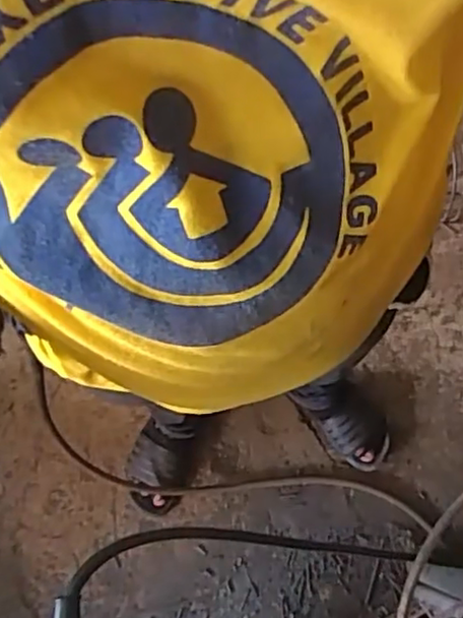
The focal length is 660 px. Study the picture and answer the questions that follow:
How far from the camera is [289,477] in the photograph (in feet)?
3.947

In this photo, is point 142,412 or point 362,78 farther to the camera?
point 142,412

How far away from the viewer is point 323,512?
118.2cm

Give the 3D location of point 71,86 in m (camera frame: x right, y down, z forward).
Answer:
(-0.048, -0.066, 0.204)

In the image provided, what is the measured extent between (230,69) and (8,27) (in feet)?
0.227

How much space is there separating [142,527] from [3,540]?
0.853 feet

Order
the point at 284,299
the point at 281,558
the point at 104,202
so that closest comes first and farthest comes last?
the point at 104,202
the point at 284,299
the point at 281,558

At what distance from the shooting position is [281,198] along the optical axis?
253 mm

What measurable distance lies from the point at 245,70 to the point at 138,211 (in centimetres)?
6.3

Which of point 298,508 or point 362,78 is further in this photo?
point 298,508

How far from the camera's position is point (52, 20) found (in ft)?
0.630

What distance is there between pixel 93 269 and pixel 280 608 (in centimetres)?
103.4

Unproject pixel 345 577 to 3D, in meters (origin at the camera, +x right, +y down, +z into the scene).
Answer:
(0.202, 0.475, 1.138)

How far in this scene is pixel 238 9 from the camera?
0.664 ft

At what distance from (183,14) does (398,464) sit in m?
1.135

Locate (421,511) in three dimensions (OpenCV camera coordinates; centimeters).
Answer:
(34.8, 37.0, 117.7)

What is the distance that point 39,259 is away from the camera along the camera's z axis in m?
0.264

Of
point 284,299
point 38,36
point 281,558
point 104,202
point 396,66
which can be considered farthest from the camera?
point 281,558

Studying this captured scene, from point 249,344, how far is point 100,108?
12.8 centimetres

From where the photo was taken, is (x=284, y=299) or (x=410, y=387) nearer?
(x=284, y=299)

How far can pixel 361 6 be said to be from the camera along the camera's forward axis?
197 mm

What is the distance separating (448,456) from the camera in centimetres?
120.4

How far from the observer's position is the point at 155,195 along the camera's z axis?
23.9 centimetres
